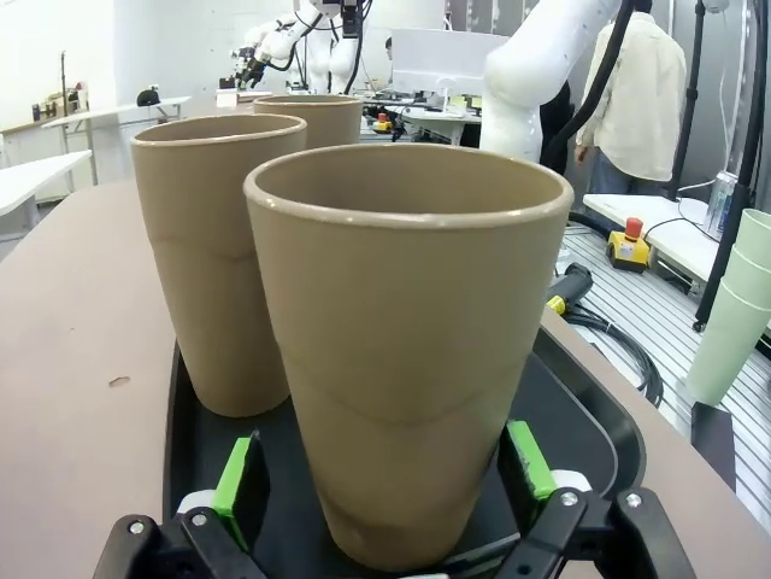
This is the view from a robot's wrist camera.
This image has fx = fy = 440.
Is less or more of the tray @ (584, 433) found on the photo's right half than on its left half?
(A) more
(B) less
A
If this photo were cropped to just its left half, would most of the tray @ (584, 433) survive the crop?
(A) no
(B) yes
A
